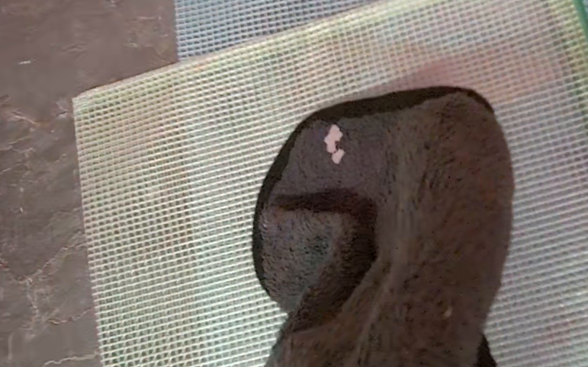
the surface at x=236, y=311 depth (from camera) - 0.23 m
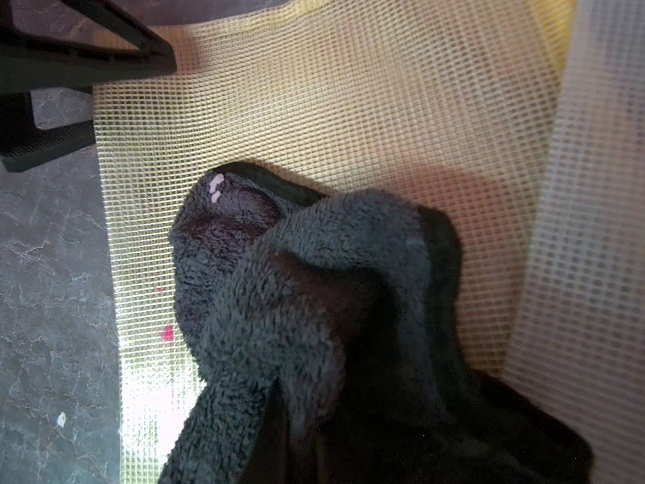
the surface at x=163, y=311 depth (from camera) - 0.14 m
